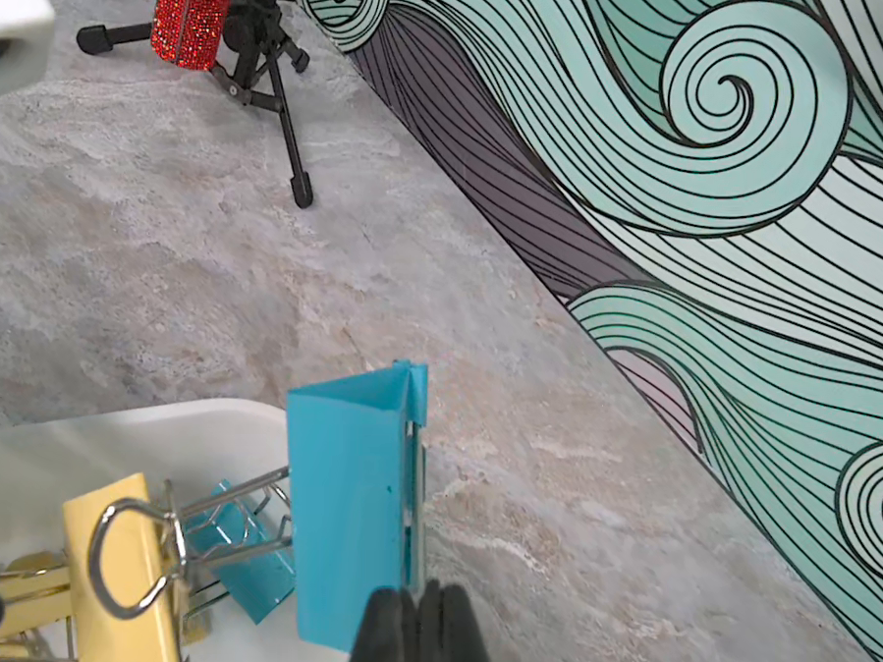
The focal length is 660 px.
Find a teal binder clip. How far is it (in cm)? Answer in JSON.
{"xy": [356, 454], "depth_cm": 12.7}
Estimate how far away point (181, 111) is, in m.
0.538
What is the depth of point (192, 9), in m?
0.382
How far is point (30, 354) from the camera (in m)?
0.330
